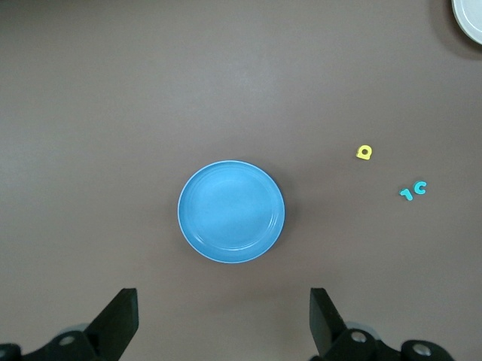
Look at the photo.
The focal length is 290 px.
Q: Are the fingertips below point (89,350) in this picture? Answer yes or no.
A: no
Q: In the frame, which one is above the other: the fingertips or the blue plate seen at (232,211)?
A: the blue plate seen at (232,211)
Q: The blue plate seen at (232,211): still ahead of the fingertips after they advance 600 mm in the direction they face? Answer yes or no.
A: no
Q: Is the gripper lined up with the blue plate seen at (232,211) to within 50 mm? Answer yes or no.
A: yes
